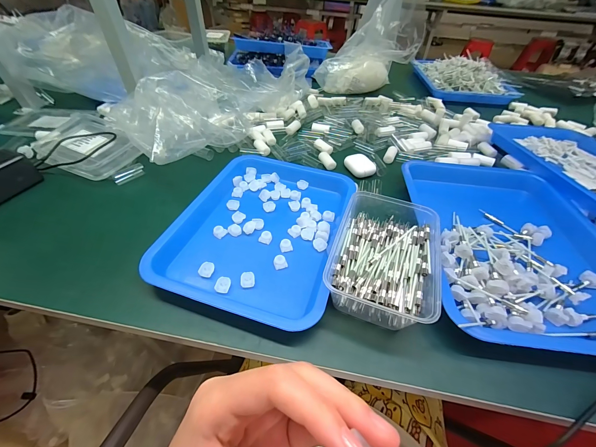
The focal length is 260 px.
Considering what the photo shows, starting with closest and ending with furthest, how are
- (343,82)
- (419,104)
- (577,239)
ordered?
(577,239), (419,104), (343,82)

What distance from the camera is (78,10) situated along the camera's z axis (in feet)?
1.897

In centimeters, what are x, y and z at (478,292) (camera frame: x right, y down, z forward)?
(20.7, 7.9, 29.7)

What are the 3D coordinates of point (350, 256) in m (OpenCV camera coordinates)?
(0.064, 0.040, 0.316)

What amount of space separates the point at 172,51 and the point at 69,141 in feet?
1.352

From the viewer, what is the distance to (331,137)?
1.863ft

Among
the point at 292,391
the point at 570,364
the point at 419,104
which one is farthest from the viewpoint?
the point at 419,104

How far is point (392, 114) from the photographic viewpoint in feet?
2.146

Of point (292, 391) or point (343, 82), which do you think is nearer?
point (292, 391)

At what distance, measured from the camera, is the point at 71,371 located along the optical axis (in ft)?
2.477

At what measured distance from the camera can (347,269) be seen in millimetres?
304

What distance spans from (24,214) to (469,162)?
2.554 feet

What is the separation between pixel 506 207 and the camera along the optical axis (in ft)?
1.545

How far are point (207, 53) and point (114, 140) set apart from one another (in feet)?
1.582

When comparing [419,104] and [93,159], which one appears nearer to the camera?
[93,159]

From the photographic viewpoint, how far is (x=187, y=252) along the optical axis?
343 millimetres

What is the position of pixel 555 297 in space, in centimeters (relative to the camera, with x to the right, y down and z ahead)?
(31.4, 9.0, 31.5)

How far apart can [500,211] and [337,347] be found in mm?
401

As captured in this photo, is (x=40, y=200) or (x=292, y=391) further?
(x=40, y=200)

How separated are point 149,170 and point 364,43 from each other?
0.672 metres

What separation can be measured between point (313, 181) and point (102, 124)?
0.466 metres

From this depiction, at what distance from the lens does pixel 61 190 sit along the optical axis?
0.434 m

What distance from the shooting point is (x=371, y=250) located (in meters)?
0.326
